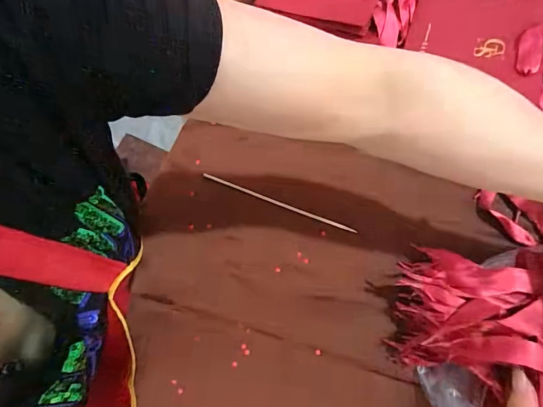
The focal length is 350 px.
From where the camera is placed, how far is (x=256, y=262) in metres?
0.418

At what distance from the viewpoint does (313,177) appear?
17.85 inches

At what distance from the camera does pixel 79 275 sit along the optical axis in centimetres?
22.6

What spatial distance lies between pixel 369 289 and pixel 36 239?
323 millimetres

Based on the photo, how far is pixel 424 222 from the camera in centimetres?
40.7

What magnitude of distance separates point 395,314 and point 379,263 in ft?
0.189

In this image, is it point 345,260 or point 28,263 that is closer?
point 28,263

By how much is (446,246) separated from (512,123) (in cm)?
20.9

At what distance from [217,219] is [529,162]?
12.28 inches

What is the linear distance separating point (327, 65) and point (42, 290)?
0.692ft

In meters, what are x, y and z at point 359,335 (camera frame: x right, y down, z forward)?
(0.097, 0.144, 0.386)

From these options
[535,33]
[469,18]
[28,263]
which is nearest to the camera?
[28,263]

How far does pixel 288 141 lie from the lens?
448mm

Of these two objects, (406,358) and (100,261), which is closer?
(100,261)

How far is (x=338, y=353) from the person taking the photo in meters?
0.384

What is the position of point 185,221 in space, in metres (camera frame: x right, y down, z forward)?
(-0.103, 0.021, 0.425)

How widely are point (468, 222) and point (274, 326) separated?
0.265m

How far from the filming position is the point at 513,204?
407 millimetres

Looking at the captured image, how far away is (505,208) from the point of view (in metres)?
0.409

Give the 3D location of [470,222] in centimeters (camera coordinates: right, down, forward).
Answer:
(24.3, 2.3, 42.6)

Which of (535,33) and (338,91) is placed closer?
(338,91)

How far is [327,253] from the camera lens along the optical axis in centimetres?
41.2

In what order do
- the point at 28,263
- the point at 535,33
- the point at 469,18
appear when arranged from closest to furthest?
the point at 28,263 → the point at 535,33 → the point at 469,18
